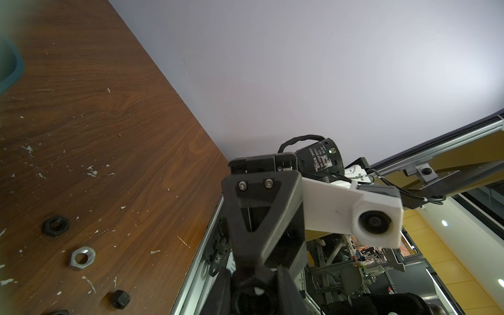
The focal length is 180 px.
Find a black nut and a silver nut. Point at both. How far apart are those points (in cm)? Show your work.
Black nut: at (56, 224), depth ≈ 22.0 cm
Silver nut: at (84, 250), depth ≈ 22.6 cm
Gap across the image ≈ 4.3 cm
Depth gap = 22.6 - 22.0 = 0.6 cm
Distance = sqrt(gap across the image^2 + depth gap^2) = sqrt(4.3^2 + 0.6^2) = 4.3 cm
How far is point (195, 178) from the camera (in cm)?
47.3
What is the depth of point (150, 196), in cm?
34.4
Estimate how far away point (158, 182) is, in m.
0.37
